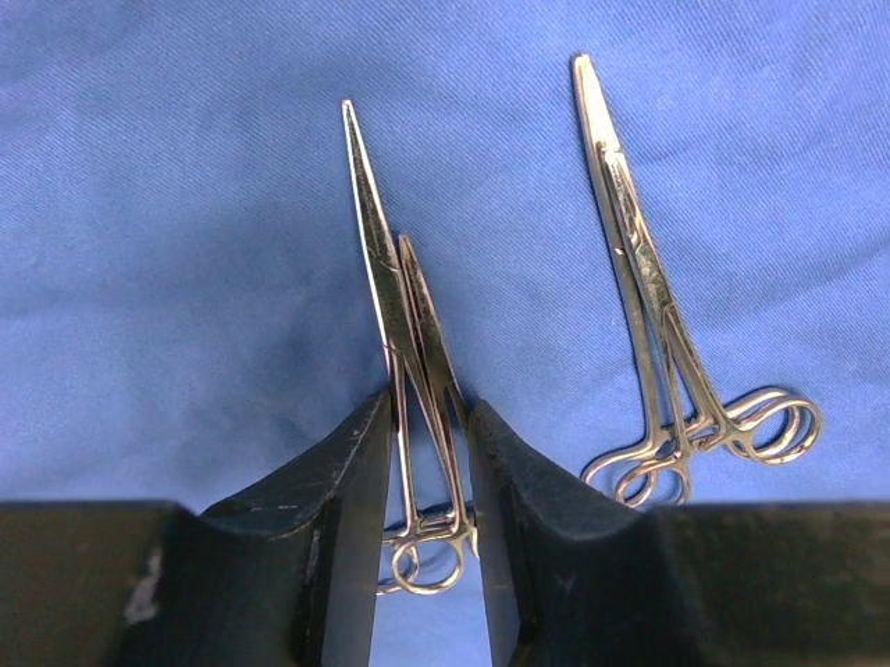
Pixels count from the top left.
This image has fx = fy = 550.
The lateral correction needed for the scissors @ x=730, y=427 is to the right.
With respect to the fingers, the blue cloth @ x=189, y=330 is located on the left.
